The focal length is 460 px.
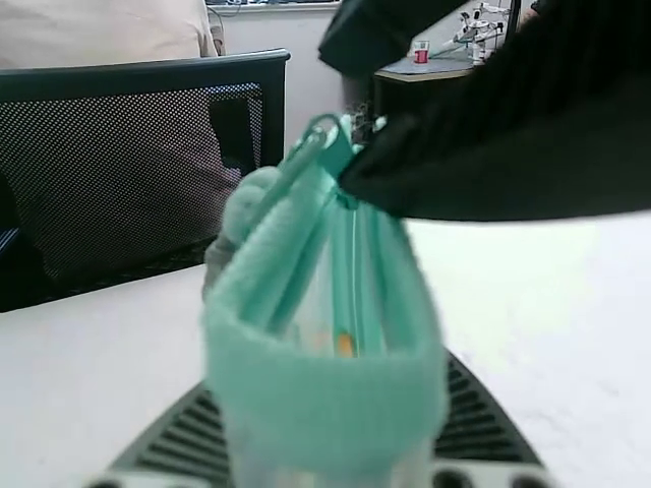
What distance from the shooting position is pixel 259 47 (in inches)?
84.63

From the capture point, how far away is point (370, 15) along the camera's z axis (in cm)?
8.6

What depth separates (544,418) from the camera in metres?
0.272

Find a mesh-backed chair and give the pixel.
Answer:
[123,153]

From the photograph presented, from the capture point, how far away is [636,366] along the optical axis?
295 mm

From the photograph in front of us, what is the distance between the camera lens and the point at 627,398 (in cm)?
27.6

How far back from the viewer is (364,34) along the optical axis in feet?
0.286

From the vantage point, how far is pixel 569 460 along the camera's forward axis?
9.75 inches

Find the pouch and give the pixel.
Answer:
(326, 356)
